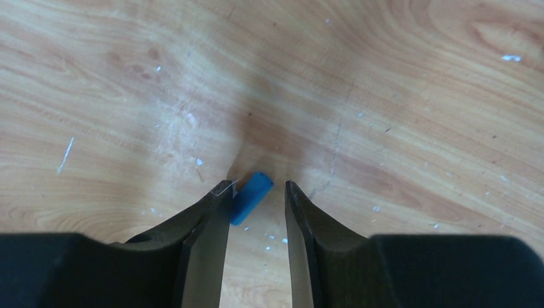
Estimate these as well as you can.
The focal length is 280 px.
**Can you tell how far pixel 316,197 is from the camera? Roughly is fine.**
Approximately 16cm.

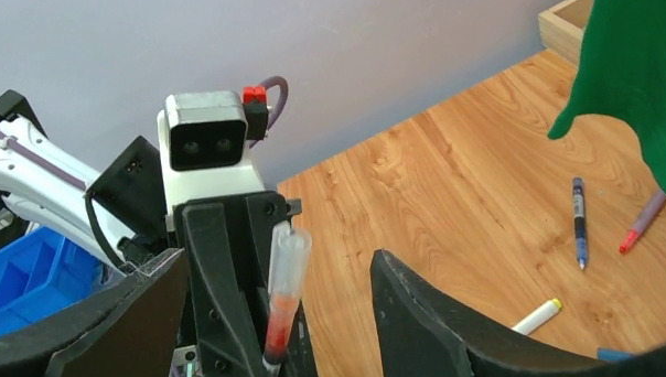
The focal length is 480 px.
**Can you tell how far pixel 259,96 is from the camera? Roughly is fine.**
Approximately 28cm.

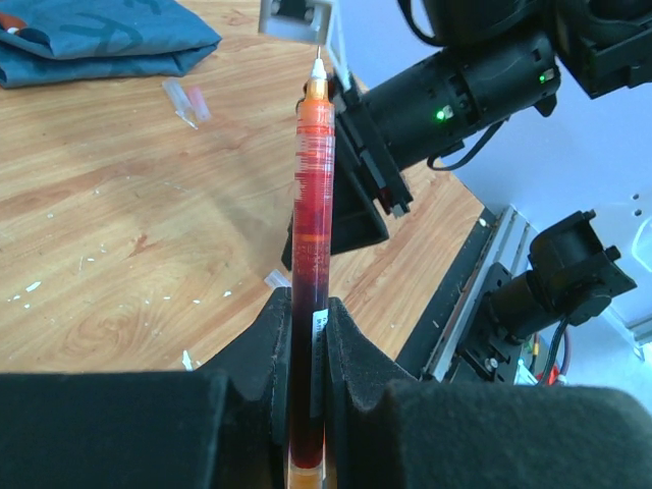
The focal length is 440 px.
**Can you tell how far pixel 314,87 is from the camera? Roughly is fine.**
Approximately 11cm.

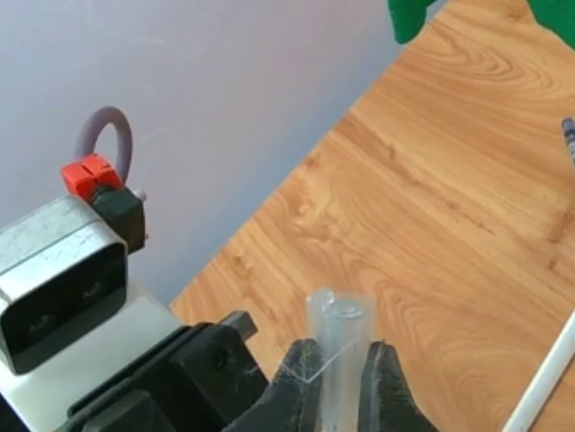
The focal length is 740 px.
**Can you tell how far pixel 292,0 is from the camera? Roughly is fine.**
Approximately 72cm.

